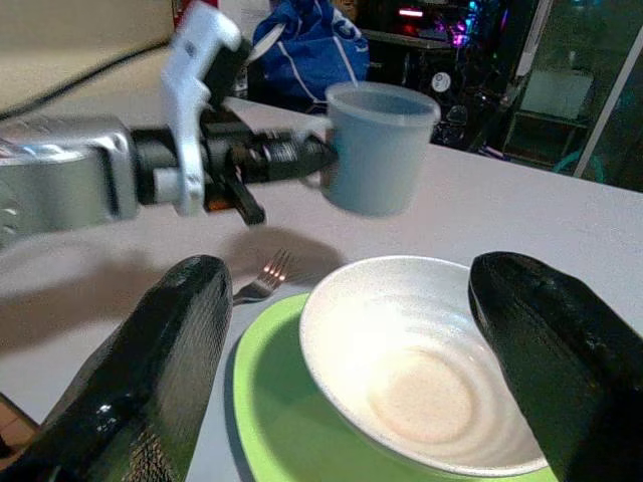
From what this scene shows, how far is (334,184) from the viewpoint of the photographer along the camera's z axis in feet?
1.032

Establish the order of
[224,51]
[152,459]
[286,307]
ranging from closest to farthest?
1. [152,459]
2. [224,51]
3. [286,307]

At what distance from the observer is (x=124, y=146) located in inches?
8.84

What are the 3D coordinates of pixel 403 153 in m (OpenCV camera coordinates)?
(0.061, -0.061, 0.294)

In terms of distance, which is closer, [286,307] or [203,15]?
[203,15]

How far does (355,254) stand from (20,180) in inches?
11.19

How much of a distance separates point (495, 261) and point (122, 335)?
77 millimetres

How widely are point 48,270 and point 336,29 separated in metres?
0.834

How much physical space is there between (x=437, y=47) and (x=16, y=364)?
104.8cm

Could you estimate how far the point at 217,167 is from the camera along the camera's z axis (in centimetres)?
25.5

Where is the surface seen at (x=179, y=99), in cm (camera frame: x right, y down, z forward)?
(-7.9, -7.8, 22.7)

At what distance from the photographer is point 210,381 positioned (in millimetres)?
87

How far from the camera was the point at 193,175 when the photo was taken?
24.2 centimetres

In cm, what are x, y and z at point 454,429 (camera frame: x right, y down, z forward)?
(8.2, 11.6, 24.3)

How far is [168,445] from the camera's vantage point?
0.065 metres

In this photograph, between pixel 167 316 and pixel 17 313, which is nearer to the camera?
pixel 167 316

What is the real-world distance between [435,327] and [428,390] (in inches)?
1.67

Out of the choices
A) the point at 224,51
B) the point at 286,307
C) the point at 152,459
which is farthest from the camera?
the point at 286,307

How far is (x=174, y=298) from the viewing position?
0.075 m

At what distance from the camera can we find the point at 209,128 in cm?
25.1

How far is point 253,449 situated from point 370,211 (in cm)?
18.2

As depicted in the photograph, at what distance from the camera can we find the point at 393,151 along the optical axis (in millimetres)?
291

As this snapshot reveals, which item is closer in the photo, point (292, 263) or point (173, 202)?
point (173, 202)
